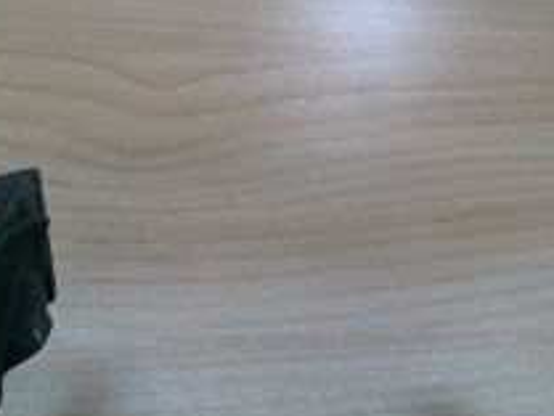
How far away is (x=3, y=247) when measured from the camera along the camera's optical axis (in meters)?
0.072

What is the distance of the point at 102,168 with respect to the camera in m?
0.141

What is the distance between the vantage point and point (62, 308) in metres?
0.119

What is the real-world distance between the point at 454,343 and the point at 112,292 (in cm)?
7.3

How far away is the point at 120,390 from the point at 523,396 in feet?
0.264

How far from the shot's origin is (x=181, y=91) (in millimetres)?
159

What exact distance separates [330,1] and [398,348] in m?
0.122

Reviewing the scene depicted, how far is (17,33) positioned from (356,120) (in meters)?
0.102

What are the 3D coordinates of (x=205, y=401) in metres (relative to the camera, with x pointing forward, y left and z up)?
(0.112, 0.014, -0.037)

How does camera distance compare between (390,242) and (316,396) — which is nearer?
(316,396)

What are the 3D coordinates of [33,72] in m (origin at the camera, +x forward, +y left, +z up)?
(0.157, 0.068, 0.038)

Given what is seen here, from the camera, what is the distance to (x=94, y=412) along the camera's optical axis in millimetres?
108

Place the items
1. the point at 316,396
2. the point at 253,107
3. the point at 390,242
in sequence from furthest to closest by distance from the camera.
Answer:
the point at 253,107 > the point at 390,242 > the point at 316,396

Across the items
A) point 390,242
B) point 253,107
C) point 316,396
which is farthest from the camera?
point 253,107

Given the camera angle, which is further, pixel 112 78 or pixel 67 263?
pixel 112 78

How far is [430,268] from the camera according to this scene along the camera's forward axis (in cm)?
13.4

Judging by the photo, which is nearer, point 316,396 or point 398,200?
point 316,396

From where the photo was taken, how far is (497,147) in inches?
6.29

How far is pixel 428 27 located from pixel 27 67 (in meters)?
0.125

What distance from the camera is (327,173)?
14.8cm

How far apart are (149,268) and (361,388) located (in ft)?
0.168

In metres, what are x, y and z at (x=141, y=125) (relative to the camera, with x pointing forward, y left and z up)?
(0.150, 0.036, 0.022)

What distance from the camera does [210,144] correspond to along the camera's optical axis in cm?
14.9
